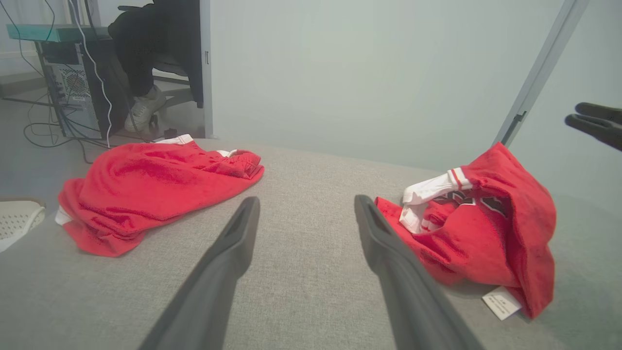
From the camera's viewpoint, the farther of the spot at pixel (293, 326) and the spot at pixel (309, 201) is the spot at pixel (309, 201).
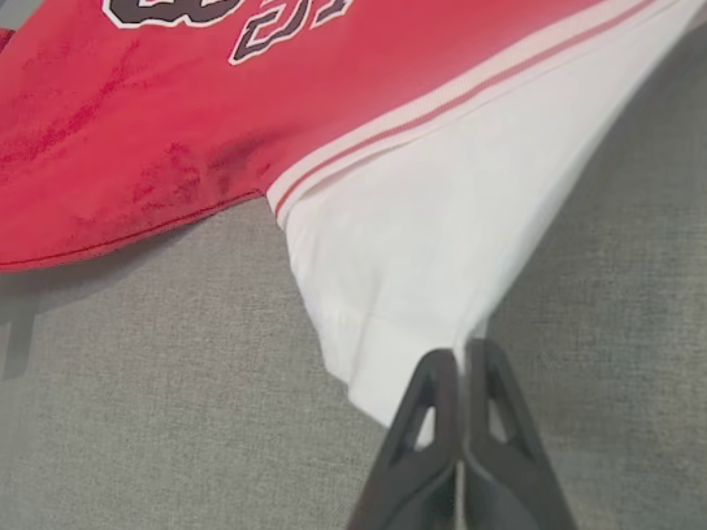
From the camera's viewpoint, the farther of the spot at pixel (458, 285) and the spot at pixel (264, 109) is the spot at pixel (264, 109).
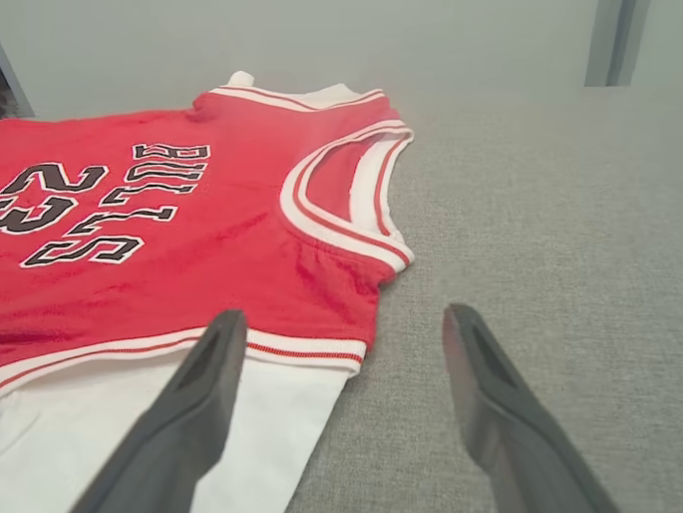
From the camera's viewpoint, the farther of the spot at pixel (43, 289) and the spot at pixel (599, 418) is the spot at pixel (43, 289).
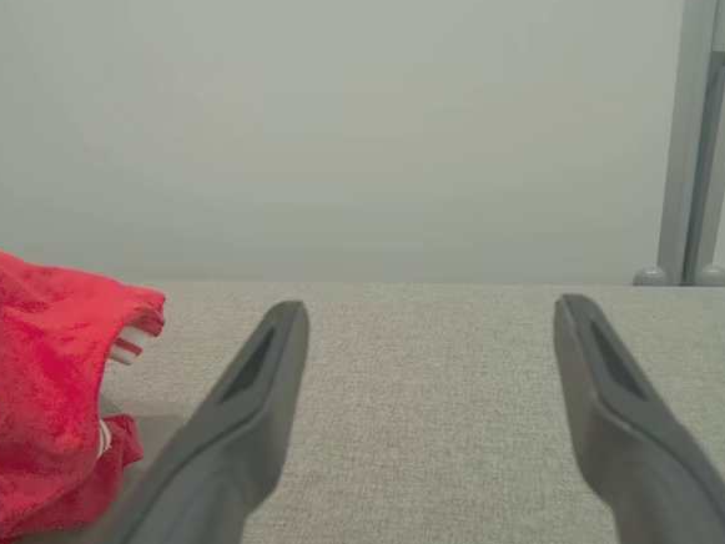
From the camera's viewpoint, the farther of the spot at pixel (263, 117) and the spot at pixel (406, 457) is the spot at pixel (263, 117).
